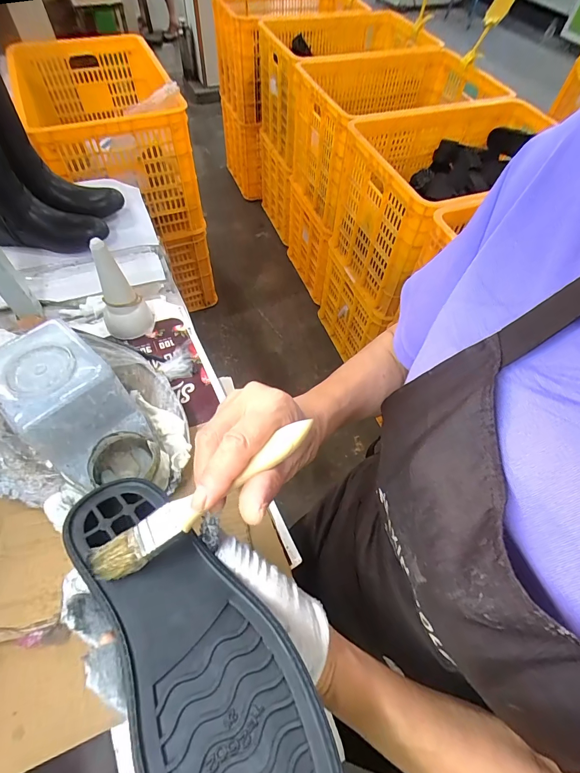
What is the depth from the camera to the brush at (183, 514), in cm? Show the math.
Opposite edges: (93, 575), (306, 436)
Physical size parallel to the image plane ≈ 14.9 cm
Size in pixels = √((306 - 93)² + (575 - 436)²) = 254 px
Focal length ≈ 370 px
Distance from the camera = focal length · physical size / size in pixels = 370 · 14.9 / 254 = 21.7 cm
